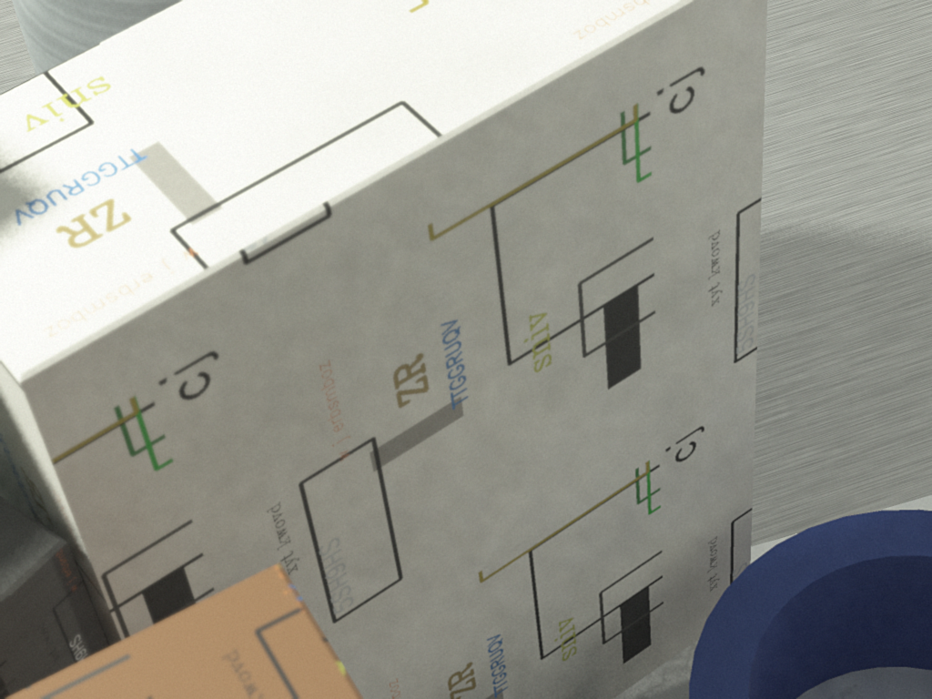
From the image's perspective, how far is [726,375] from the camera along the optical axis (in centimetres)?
44.6

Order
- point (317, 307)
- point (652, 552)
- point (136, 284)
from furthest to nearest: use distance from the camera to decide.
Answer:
point (652, 552), point (317, 307), point (136, 284)

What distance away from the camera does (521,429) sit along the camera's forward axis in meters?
0.409

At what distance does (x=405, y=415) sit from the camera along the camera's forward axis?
1.254 ft

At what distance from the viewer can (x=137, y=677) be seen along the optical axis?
11.49 inches

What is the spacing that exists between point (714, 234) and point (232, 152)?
111mm

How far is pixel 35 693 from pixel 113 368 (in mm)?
58

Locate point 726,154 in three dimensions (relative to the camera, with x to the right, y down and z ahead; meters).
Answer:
(0.050, -0.038, 0.395)

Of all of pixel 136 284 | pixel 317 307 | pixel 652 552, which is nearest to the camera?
pixel 136 284

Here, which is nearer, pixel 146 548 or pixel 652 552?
pixel 146 548

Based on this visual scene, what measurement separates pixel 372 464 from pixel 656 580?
0.121 m

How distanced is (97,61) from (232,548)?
91 millimetres

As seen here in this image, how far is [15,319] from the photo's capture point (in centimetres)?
32.3

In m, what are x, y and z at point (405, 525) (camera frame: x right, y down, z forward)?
(-0.012, 0.035, 0.405)

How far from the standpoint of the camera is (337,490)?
383 millimetres

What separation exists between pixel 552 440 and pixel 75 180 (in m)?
0.122

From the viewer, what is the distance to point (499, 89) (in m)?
0.348

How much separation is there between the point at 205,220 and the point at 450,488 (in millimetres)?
95

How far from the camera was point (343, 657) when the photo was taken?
1.377 ft

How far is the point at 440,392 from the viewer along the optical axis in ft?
1.262

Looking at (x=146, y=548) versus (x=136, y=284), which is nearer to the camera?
(x=136, y=284)

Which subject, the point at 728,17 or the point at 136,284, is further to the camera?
the point at 728,17

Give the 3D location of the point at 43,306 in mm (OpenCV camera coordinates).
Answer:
(-67, -7, 325)
